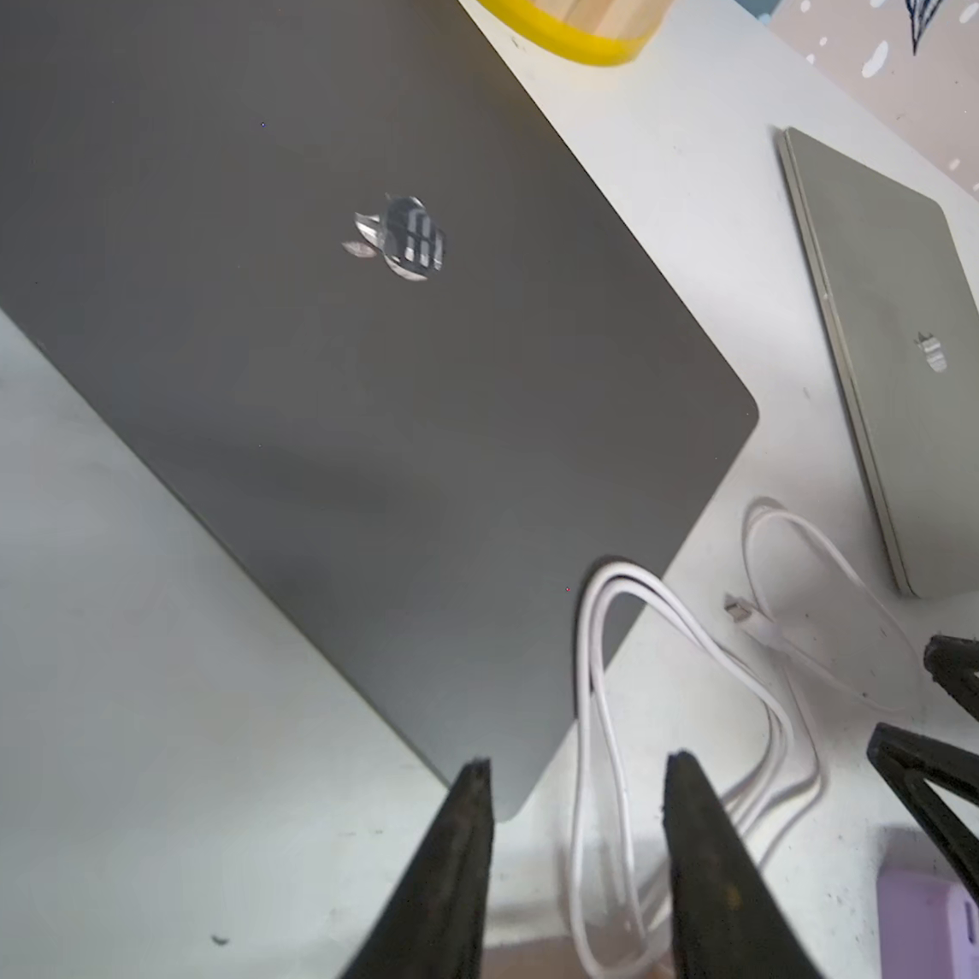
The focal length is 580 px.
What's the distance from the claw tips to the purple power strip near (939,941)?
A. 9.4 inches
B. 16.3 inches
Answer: A
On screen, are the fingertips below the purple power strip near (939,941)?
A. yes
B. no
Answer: B
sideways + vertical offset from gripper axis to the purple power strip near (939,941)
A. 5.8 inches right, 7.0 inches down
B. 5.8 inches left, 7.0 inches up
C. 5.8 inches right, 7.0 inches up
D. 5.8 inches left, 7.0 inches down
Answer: A
